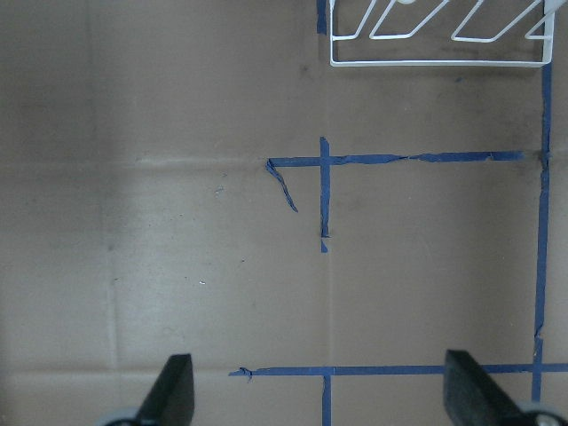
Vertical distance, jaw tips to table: 30.5 cm
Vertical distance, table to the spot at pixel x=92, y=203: 0.0 cm
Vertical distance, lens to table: 45.9 cm
